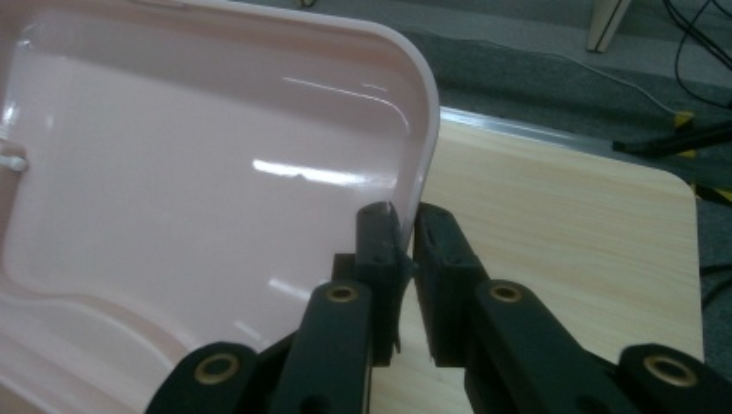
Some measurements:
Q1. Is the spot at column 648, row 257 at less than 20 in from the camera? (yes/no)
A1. yes

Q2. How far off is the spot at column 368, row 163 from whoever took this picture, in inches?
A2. 6.1

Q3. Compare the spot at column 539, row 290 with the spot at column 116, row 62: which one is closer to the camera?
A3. spot at column 116, row 62

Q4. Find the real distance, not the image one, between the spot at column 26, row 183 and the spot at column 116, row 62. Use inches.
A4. 3.2

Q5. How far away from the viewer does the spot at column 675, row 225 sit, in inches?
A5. 11.7

